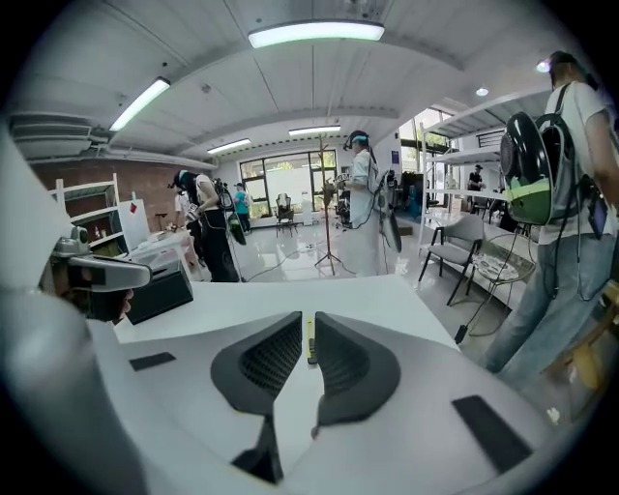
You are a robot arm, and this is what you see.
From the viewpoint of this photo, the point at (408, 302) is 10.8 in away.
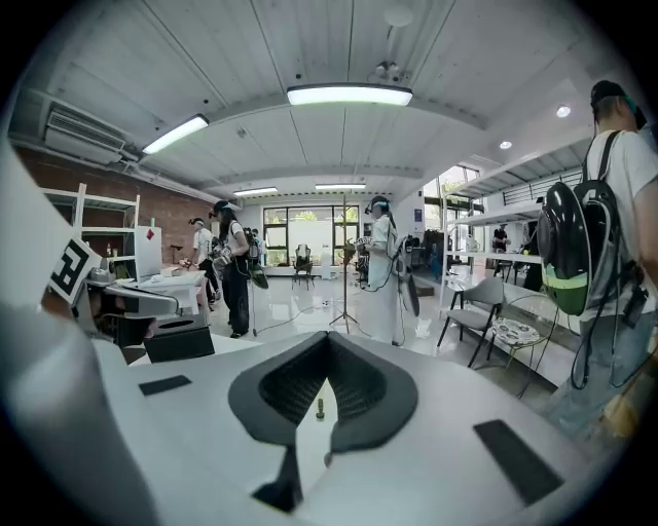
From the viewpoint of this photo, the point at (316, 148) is 94.8 in away.
